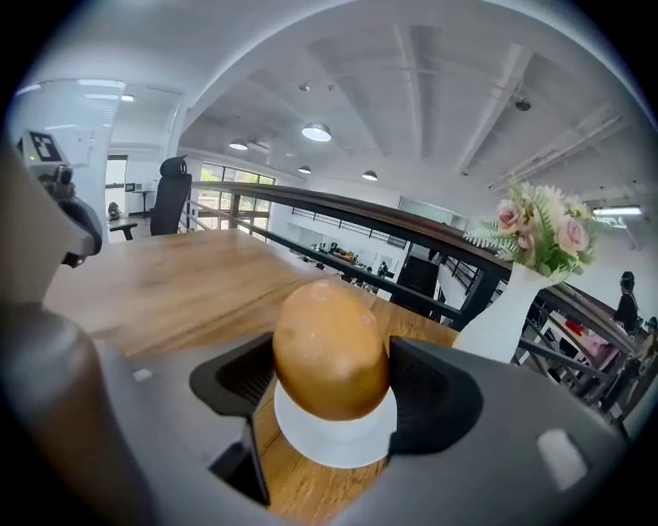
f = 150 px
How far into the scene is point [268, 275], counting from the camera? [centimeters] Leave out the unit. 36.5
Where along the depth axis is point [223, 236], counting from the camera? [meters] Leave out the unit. 0.531
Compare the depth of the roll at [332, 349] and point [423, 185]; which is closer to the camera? roll at [332, 349]
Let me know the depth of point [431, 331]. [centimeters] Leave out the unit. 29.2
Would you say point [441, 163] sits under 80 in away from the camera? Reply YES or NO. NO
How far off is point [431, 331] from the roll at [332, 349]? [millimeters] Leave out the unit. 336
